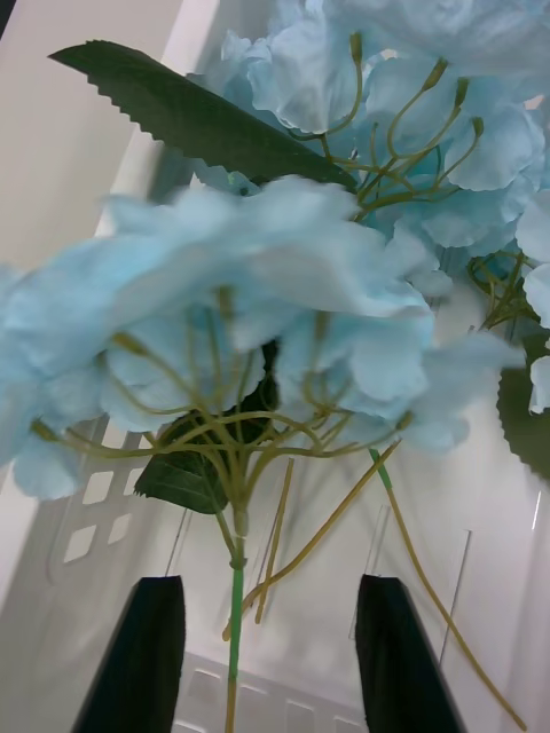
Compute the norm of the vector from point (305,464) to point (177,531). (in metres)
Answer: About 0.083m.
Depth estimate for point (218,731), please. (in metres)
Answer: About 0.203m.
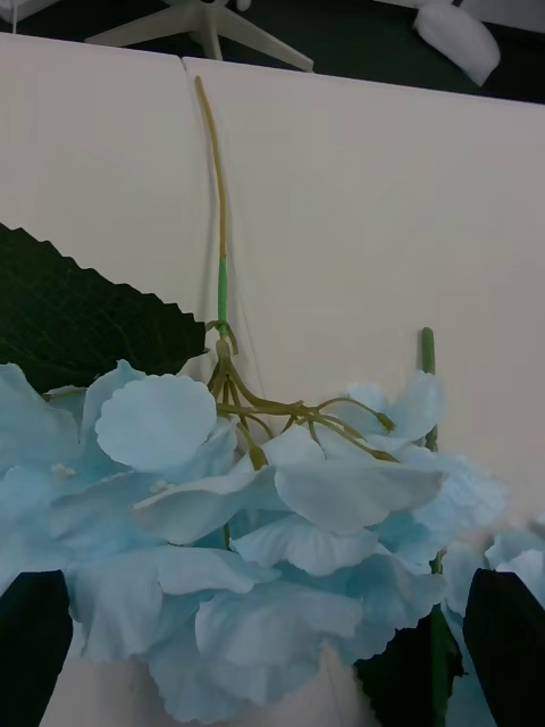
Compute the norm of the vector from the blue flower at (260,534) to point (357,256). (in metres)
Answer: About 0.178m.
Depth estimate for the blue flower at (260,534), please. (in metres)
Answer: About 0.097m.
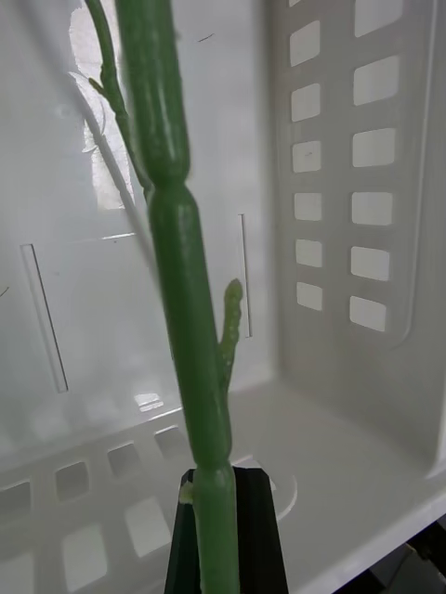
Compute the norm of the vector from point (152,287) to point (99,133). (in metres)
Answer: About 0.076m.
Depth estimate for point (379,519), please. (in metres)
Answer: About 0.140m.
